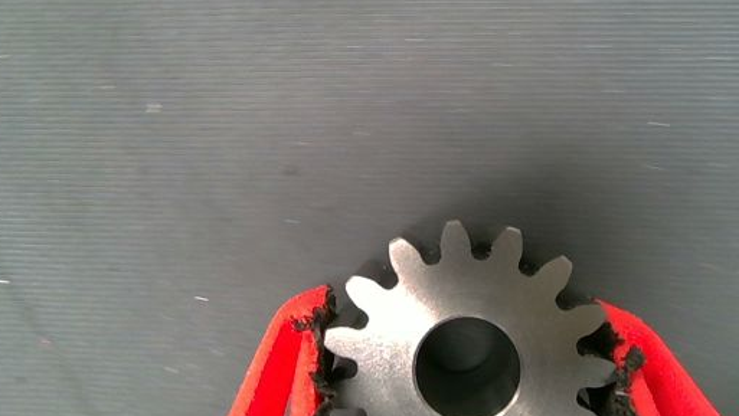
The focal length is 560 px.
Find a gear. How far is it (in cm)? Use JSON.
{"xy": [471, 374], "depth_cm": 9.1}
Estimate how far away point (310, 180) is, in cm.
10.3
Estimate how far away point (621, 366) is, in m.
0.078
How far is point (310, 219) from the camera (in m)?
0.103
